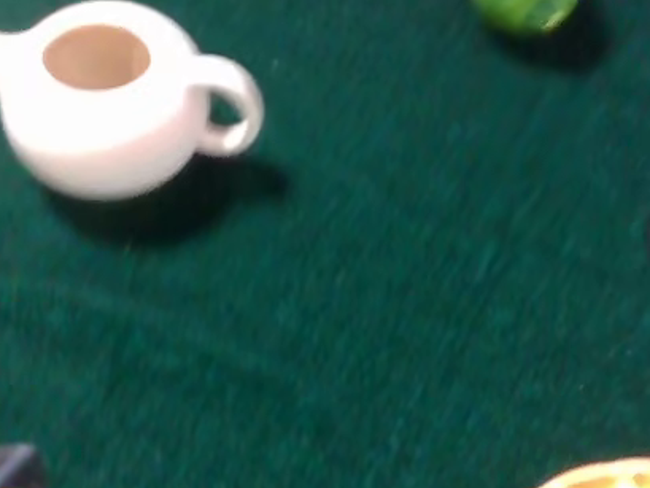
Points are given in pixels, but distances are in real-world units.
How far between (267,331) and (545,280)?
0.417ft

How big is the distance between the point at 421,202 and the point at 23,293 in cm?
18.3

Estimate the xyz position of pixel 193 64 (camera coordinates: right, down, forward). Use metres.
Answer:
(-0.057, -0.078, 0.428)

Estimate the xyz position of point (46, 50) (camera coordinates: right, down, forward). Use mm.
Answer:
(-120, -84, 435)

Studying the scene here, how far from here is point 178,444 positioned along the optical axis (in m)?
0.390

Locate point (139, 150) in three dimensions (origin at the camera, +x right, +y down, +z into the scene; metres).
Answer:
(-0.079, -0.040, 0.421)

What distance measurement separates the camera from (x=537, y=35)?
0.519 metres

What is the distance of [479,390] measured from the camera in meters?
0.403

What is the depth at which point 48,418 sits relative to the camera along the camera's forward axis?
39.7cm

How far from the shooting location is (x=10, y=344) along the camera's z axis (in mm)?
416

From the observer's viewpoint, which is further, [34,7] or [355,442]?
[34,7]

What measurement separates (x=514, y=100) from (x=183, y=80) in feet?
0.566

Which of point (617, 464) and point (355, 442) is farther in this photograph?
point (355, 442)

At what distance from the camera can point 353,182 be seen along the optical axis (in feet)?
1.524

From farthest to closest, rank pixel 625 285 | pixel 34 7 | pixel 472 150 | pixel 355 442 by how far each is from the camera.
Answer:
pixel 34 7 > pixel 472 150 > pixel 625 285 > pixel 355 442

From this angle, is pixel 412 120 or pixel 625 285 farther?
pixel 412 120

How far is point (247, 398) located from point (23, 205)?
0.473ft

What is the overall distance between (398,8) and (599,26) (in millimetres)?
111

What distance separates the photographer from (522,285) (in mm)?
432

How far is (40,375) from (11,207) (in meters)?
0.090

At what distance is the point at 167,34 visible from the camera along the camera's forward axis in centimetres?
43.7

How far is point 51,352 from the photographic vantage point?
41.4 centimetres

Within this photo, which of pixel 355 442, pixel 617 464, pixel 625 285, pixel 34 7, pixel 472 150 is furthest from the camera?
pixel 34 7
